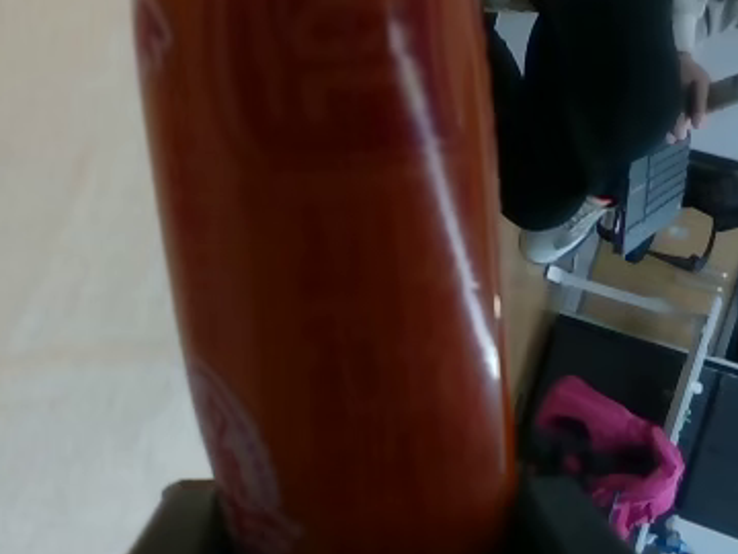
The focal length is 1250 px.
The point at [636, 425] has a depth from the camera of 181.3 inches.
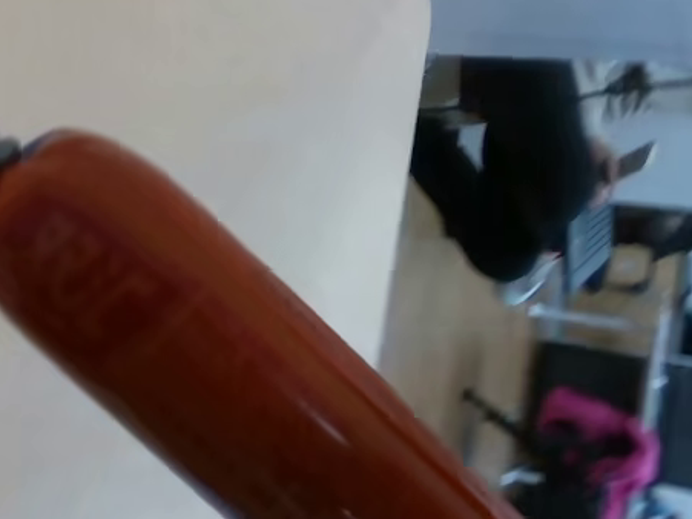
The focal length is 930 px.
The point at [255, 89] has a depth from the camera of 19.6 inches.
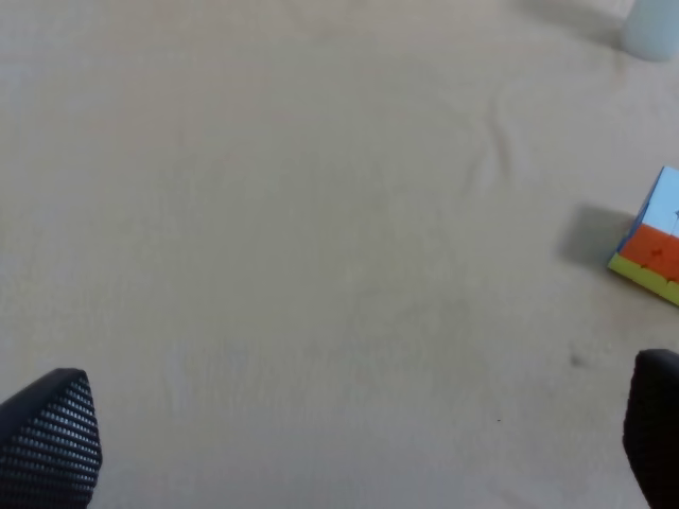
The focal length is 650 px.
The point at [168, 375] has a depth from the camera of 15.2 inches.
